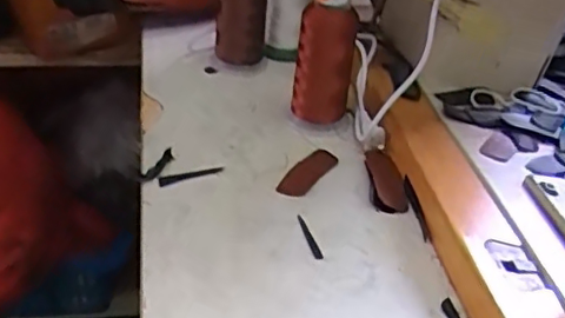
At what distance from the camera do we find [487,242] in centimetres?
46.6

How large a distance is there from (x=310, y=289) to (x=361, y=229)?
7.8 cm

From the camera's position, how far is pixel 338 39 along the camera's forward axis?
562 mm

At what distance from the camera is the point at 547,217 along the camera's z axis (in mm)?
514

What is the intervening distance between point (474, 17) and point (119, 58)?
0.618 m

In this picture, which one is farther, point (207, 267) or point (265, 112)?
point (265, 112)

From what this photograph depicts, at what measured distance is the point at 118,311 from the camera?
1.312 metres

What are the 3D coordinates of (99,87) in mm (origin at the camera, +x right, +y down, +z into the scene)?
(-331, -129, 1240)

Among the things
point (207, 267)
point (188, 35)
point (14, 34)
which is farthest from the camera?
point (14, 34)

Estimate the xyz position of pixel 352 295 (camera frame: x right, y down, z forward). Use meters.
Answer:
(0.046, 0.090, 0.450)

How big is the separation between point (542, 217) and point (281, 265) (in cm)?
20.6

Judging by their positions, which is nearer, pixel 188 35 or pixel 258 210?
pixel 258 210

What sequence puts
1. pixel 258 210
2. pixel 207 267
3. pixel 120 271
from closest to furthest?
pixel 207 267, pixel 258 210, pixel 120 271

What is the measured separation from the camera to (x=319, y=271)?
46.5 cm

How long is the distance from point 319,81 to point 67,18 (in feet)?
2.117

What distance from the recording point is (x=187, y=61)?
70.3 cm

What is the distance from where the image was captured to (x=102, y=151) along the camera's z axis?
48.06 inches

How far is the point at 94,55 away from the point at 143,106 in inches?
19.31

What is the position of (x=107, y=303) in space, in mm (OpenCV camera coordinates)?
(-322, 266, 1262)

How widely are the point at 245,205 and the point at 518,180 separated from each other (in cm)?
22.5

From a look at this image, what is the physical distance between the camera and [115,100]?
122.1 centimetres

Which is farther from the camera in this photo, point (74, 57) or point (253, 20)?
point (74, 57)

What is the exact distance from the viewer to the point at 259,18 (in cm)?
68.1
